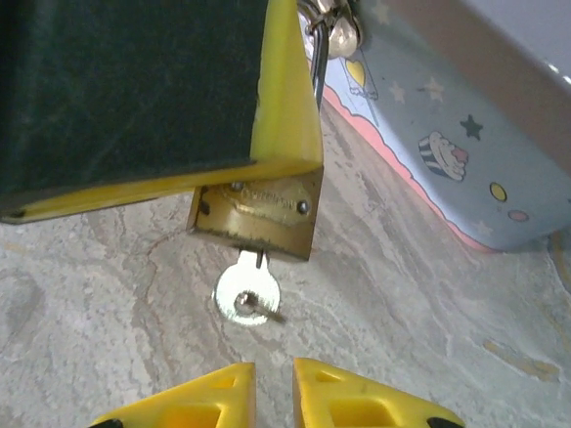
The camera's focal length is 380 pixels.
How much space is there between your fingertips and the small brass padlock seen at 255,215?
Around 4.2 centimetres to the small brass padlock seen at 255,215.

